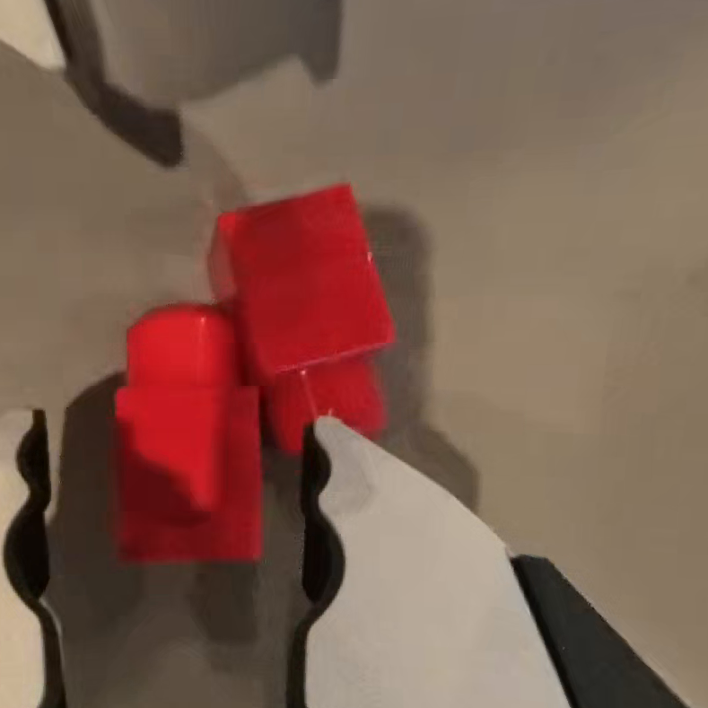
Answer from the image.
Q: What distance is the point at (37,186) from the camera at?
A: Around 18.6 cm.
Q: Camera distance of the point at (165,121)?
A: Around 20.1 cm.
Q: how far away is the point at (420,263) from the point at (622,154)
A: Around 6.6 cm.
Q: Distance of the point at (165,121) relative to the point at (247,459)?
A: Around 10.1 cm.
